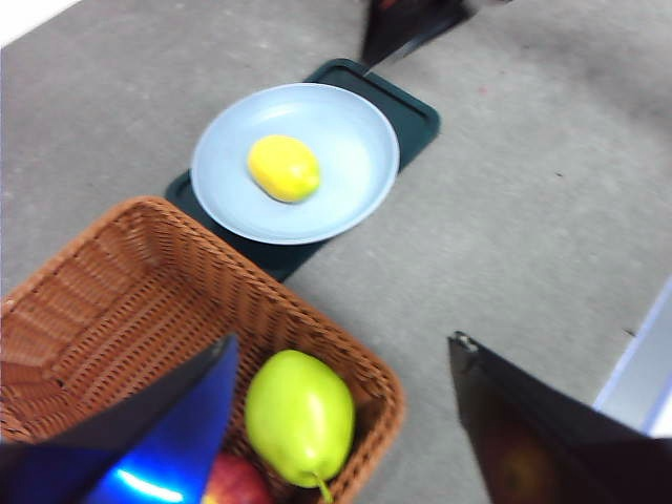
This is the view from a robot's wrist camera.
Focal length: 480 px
Prompt: Suppose a depth-based mist overlay is applied to the picture. Which of the red apple at column 236, row 484 or the yellow lemon at column 281, row 169 would be hidden less by the mist?
Response: the red apple

Prompt: In a nearest-first ordering of the red apple at column 236, row 484 and the yellow lemon at column 281, row 169 by distance from the camera, would placing the yellow lemon at column 281, row 169 first be wrong or correct?
Response: wrong

Prompt: If you read the photo like a line of English text, does the brown wicker basket at column 127, row 295 come after or before the middle?
Response: before

Prompt: If you covered the half of the photo that doesn't show the part of the brown wicker basket at column 127, row 295, which half would stay visible, right or left?
Response: left

